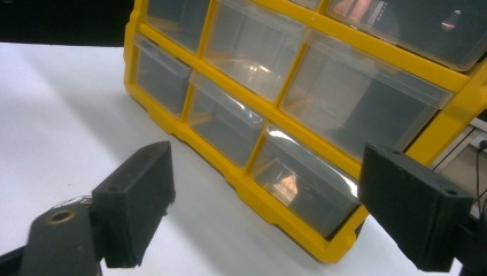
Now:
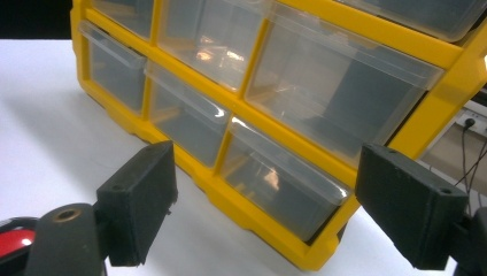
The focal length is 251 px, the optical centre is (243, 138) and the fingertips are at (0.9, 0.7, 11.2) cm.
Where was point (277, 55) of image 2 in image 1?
[307, 73]
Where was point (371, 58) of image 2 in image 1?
[390, 79]
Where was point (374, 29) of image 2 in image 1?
[397, 57]
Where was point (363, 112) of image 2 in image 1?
[382, 124]
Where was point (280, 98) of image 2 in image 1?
[307, 109]
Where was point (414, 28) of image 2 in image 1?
[428, 58]
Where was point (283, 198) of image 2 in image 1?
[306, 197]
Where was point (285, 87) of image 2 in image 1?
[311, 101]
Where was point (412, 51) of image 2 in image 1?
[427, 76]
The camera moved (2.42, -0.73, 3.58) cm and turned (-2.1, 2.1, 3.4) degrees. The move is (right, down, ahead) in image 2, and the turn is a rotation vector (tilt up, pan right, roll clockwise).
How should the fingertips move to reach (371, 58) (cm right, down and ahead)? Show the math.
In image 1: (390, 79)
Lens distortion: small
Corrected for the turn = (390, 79) rotated by (2.1, -2.1, -3.4) degrees = (375, 62)
Parallax in x = 375 - 371 = 4 px, too small to triangulate
Depth by eye ≈ 14.9 cm
Right of the camera = (x - centre x) * depth / focal length = (371 - 243) * 14.9 / 251 = 7.6 cm
Down from the camera = (y - centre y) * depth / focal length = (58 - 138) * 14.9 / 251 = -4.7 cm
From the fingertips = (right, down, depth) - fingertips = (7.6, -4.7, 14.9) - (0.9, 0.7, 11.2) = (6.7, -5.4, 3.7) cm
Between the fingers? no
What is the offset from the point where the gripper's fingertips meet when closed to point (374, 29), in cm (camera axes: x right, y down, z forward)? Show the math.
In image 1: (397, 57)
Lens distortion: small
Corrected for the turn = (397, 57) rotated by (2.1, -2.1, -3.4) degrees = (381, 40)
Parallax in y = 40 - 29 = 11 px
Pixels from centre = 40 - 138 = -98 px
Depth = (focal length * move down - pixels from centre * move ahead) / parallax = (251 * (-0.73) - (-98) * 3.58) / 11 = (-183.23 - (-350.84)) / 11 = 167.61 / 11 = 15.2 cm
Right of the camera = (x - centre x) * depth / focal length = (374 - 243) * 15.2 / 251 = 7.9 cm
Down from the camera = (y - centre y) * depth / focal length = (29 - 138) * 15.2 / 251 = -6.6 cm
From the fingertips = (right, down, depth) - fingertips = (7.9, -6.6, 15.2) - (0.9, 0.7, 11.2) = (7.0, -7.3, 4.0) cm
Between the fingers? no
